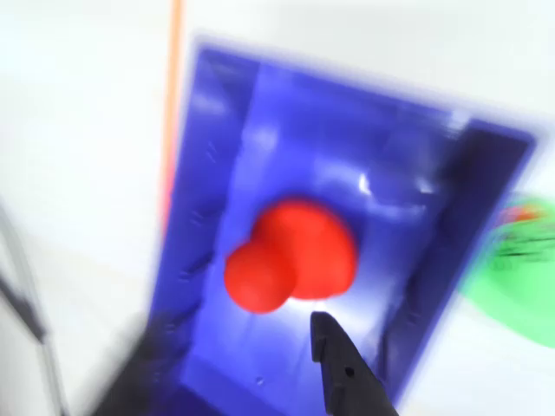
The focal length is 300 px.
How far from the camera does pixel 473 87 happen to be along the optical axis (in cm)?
13.9

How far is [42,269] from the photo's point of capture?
0.895ft

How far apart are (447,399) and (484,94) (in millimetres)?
151

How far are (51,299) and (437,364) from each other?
0.300 m

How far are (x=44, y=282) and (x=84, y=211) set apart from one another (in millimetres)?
91

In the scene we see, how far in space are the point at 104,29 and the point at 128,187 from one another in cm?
11.0

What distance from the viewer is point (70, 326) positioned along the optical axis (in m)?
0.264

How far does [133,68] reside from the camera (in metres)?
0.203

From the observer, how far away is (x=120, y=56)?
20.6cm

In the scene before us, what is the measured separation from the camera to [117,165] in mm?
220

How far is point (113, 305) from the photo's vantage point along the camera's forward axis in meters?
0.243

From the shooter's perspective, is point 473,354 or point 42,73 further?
point 42,73

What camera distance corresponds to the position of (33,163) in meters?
0.253

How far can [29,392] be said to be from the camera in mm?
291

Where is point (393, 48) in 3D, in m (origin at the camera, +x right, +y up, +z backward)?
(0.070, 0.089, -0.150)

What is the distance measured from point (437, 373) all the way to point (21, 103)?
13.88 inches

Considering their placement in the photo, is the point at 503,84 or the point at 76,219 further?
the point at 76,219

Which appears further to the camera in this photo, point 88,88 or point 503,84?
point 88,88

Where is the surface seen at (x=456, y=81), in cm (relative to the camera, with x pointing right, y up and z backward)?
(9.5, 6.8, -14.1)

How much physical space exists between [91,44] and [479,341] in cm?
30.2

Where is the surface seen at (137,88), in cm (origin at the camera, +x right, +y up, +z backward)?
(-7.8, 9.4, -20.4)
